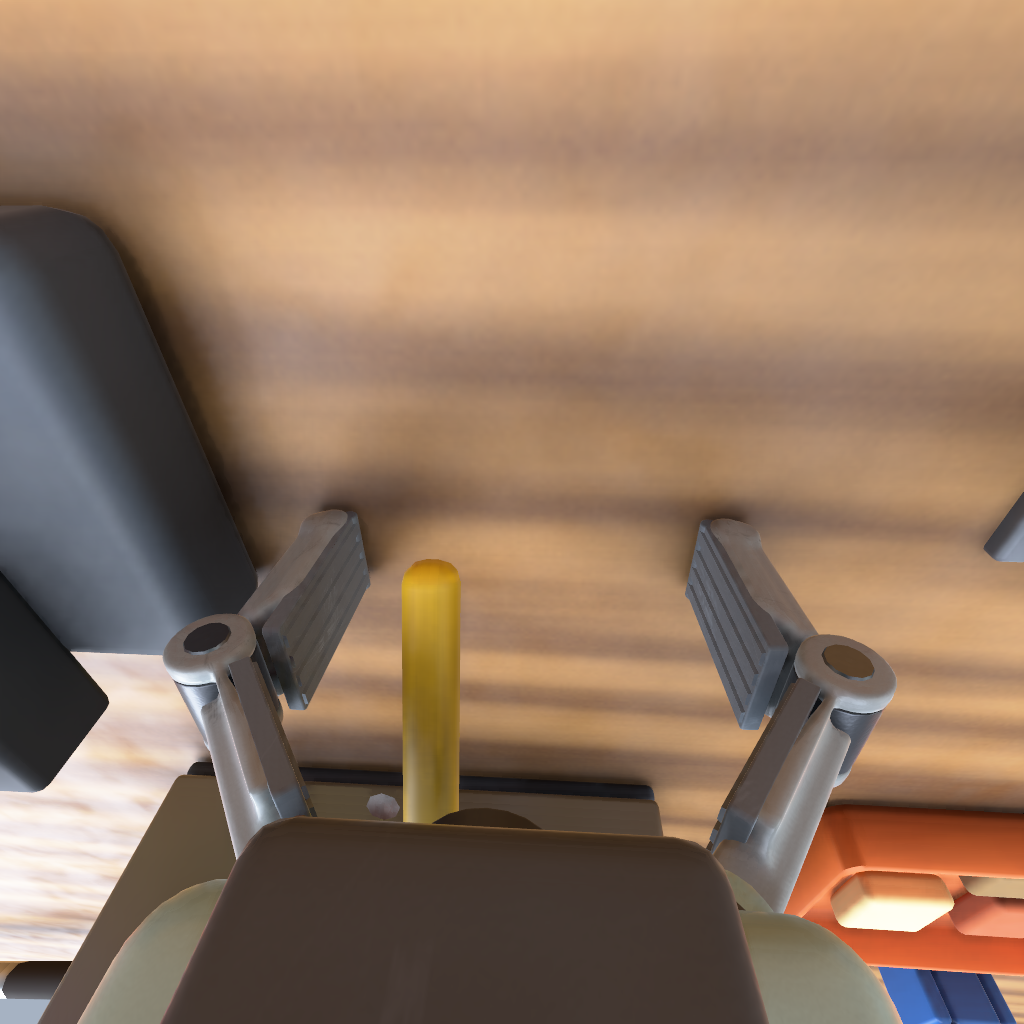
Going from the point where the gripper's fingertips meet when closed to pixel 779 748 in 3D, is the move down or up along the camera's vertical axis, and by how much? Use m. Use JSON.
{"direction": "down", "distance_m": 0.022}

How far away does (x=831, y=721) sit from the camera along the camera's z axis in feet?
0.284

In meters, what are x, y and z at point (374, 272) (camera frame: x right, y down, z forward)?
(-0.027, -0.046, 0.099)

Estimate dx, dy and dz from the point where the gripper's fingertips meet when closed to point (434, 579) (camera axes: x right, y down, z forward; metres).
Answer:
(-0.016, -0.001, -0.051)

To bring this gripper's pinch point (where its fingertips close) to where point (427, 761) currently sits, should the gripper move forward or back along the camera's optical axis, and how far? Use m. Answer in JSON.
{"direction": "back", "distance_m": 0.047}

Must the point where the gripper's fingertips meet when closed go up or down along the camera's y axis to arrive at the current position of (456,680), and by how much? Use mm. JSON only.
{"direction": "down", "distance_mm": 17}

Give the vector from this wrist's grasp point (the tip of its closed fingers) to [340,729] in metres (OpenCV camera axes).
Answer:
(-0.071, 0.073, 0.067)

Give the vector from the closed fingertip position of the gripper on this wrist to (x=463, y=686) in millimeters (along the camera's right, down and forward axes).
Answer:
(-21, 49, 45)

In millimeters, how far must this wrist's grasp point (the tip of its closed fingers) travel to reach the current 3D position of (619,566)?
27

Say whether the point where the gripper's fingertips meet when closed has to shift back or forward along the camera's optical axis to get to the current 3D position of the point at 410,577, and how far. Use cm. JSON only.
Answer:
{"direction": "back", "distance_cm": 5.0}

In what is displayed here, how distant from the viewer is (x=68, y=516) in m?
0.101

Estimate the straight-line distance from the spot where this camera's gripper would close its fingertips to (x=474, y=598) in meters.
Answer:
0.026

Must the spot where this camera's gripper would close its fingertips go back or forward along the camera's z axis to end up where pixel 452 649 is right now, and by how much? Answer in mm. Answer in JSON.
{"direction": "back", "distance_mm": 48}

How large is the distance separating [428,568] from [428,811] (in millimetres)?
43

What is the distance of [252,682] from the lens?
0.285ft

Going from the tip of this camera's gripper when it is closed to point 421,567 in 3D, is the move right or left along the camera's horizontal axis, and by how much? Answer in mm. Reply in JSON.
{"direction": "left", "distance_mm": 19}

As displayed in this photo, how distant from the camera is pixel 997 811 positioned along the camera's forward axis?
8.39 inches

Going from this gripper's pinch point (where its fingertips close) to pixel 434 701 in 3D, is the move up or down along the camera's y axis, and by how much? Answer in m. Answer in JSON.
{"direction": "down", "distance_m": 0.020}
